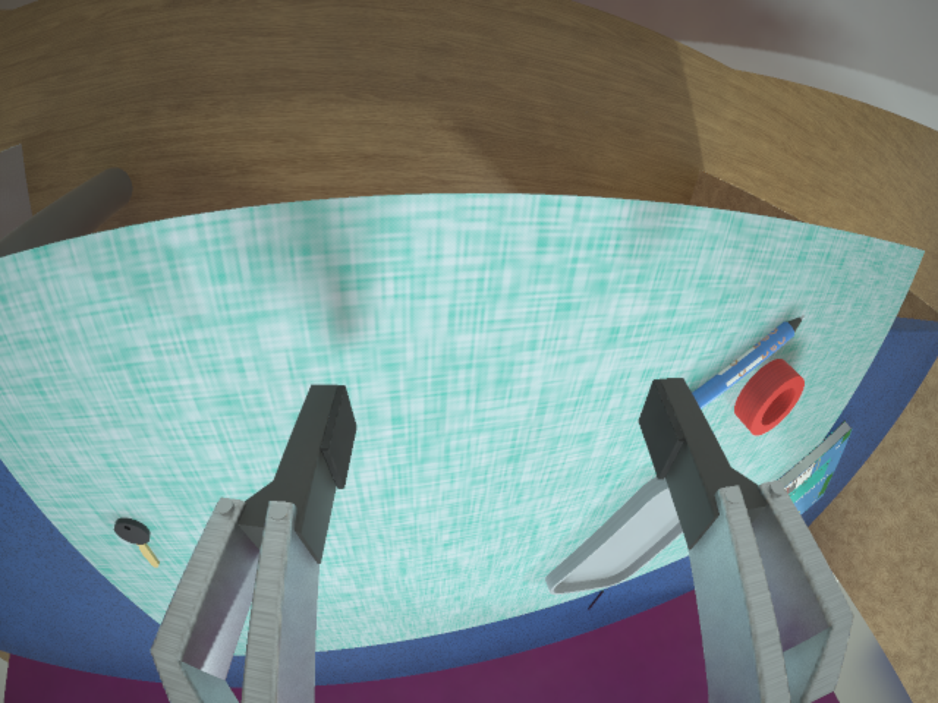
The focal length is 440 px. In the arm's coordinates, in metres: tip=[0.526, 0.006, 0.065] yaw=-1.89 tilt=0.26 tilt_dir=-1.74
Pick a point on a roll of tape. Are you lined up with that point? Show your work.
Roll of tape: pixel (765, 393)
Where the gripper would land: (470, 340)
Error right in the picture: about 0.183 m
Error up in the picture: about -0.066 m
Picture right, in the arm's axes = (cos(yaw), sin(yaw)) = (cos(-1.89), sin(-1.89)) = (-0.314, -0.949)
Picture up, in the arm's axes = (-sin(yaw), cos(yaw)) = (0.949, -0.314)
Move = error right * picture right + error up * picture up = 0.183 * (-0.314, -0.949) + (-0.066) * (0.949, -0.314) = (-0.120, -0.153) m
Goal = tip + move = (0.526, 0.006) + (-0.120, -0.153) = (0.406, -0.147) m
Length of the move = sqrt((-0.120)^2 + (-0.153)^2) = 0.194 m
Lined up (within 0.02 m)? 0.194 >= 0.02, so no
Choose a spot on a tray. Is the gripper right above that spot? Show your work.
Tray: pixel (623, 547)
Where the gripper would land: (470, 340)
Error right in the picture: about 0.129 m
Error up in the picture: about -0.238 m
Picture right, in the arm's axes = (cos(yaw), sin(yaw)) = (cos(-1.89), sin(-1.89)) = (-0.314, -0.949)
Picture up, in the arm's axes = (-sin(yaw), cos(yaw)) = (0.949, -0.314)
Move = error right * picture right + error up * picture up = 0.129 * (-0.314, -0.949) + (-0.238) * (0.949, -0.314) = (-0.266, -0.048) m
Goal = tip + move = (0.526, 0.006) + (-0.266, -0.048) = (0.260, -0.042) m
Length of the move = sqrt((-0.266)^2 + (-0.048)^2) = 0.270 m
Lined up (within 0.02 m)? 0.270 >= 0.02, so no
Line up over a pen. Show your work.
Pen: pixel (746, 362)
Where the gripper would land: (470, 340)
Error right in the picture: about 0.158 m
Error up in the picture: about -0.042 m
Picture right, in the arm's axes = (cos(yaw), sin(yaw)) = (cos(-1.89), sin(-1.89)) = (-0.314, -0.949)
Picture up, in the arm's axes = (-sin(yaw), cos(yaw)) = (0.949, -0.314)
Move = error right * picture right + error up * picture up = 0.158 * (-0.314, -0.949) + (-0.042) * (0.949, -0.314) = (-0.089, -0.137) m
Goal = tip + move = (0.526, 0.006) + (-0.089, -0.137) = (0.437, -0.131) m
Length of the move = sqrt((-0.089)^2 + (-0.137)^2) = 0.163 m
Lined up already (within 0.02 m)? 0.163 >= 0.02, so no
